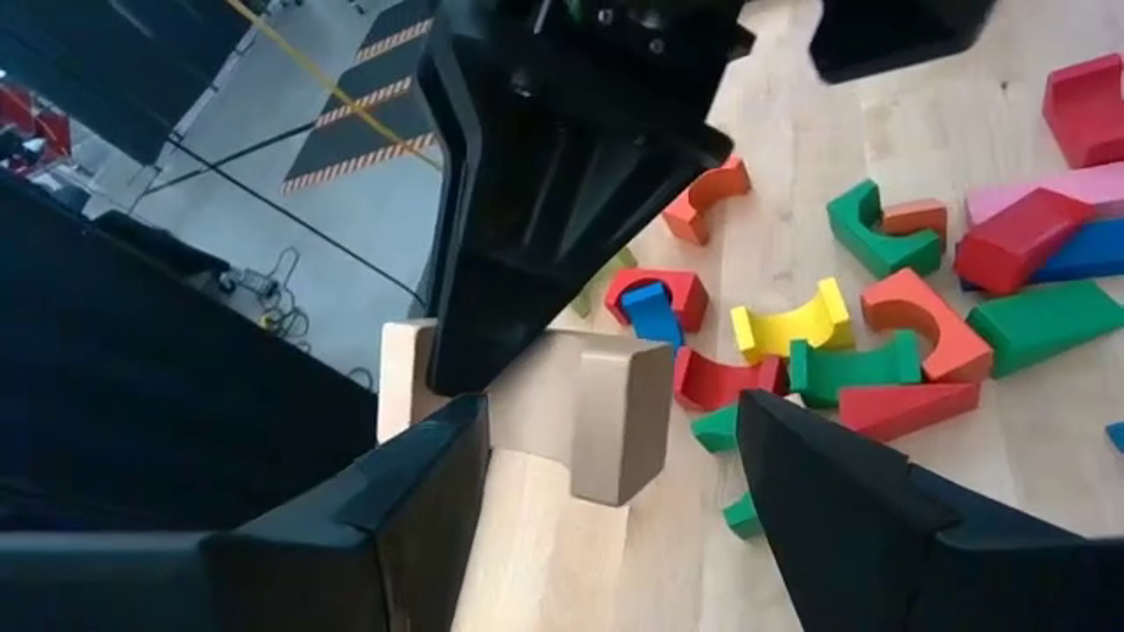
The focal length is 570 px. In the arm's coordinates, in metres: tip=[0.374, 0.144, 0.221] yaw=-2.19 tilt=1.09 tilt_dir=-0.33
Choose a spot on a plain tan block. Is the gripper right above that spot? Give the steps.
Plain tan block: pixel (613, 422)
Going straight down, the gripper lands at: (631, 432)
Error right in the image ≈ -0.003 m
Error up in the image ≈ 0.003 m
Image right, in the arm's axes = (cos(yaw), sin(yaw)) = (cos(-2.19), sin(-2.19)) = (-0.580, -0.814)
Image up, in the arm's axes = (-sin(yaw), cos(yaw)) = (0.814, -0.580)
Move = error right * image right + error up * image up = -0.003 * (-0.580, -0.814) + 0.003 * (0.814, -0.580) = (0.004, 0.001) m
Target = tip + move = (0.374, 0.144) + (0.004, 0.001) = (0.378, 0.145) m
Distance to move = sqrt(0.004^2 + 0.001^2) = 0.004 m
Lined up (within 0.02 m)? 0.004 < 0.02, so yes
